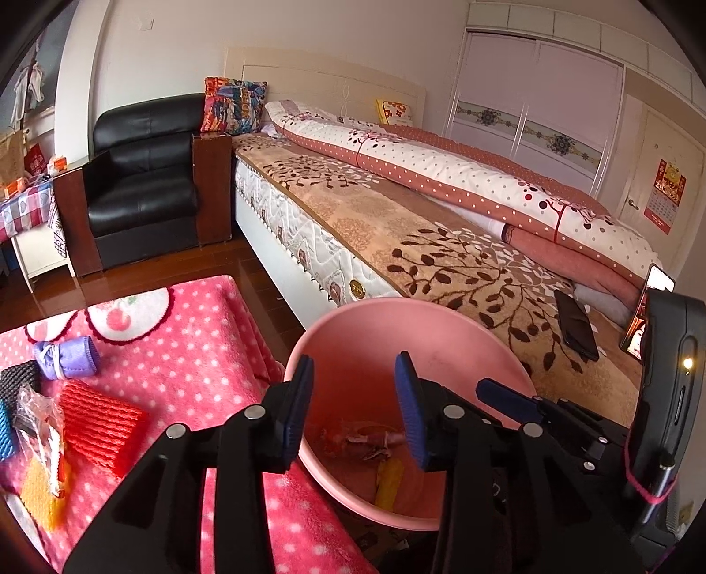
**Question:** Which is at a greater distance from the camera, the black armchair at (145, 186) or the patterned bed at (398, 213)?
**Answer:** black armchair

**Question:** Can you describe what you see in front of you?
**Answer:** I see a bedroom with a bed, a dark leather armchair and a pink plastic tub, with colorful foam netting on a pink polka-dot cloth and black gripper jaws in the foreground.

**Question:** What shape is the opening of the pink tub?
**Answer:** The opening of the tub is round.

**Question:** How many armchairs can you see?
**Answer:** Just one

